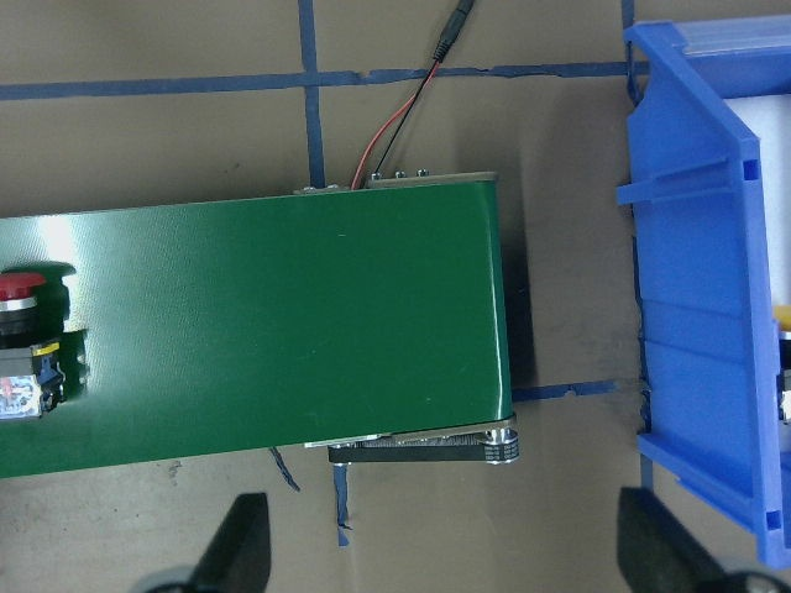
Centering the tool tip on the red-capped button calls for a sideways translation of 9 inches left.
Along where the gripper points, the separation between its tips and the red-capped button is 6 inches.
